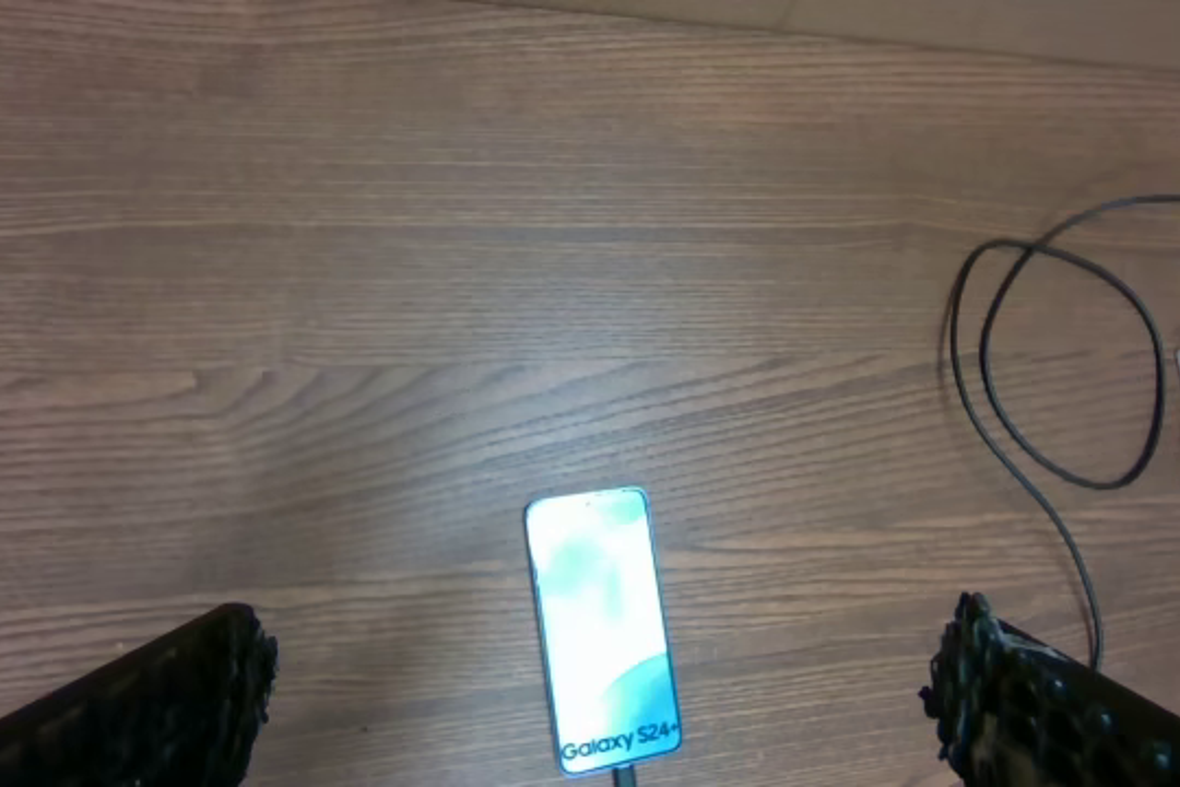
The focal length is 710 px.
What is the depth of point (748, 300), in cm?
49.3
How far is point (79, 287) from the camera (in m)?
0.39
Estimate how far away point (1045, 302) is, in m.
0.56
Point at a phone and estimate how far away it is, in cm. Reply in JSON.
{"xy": [608, 674], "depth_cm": 41.4}
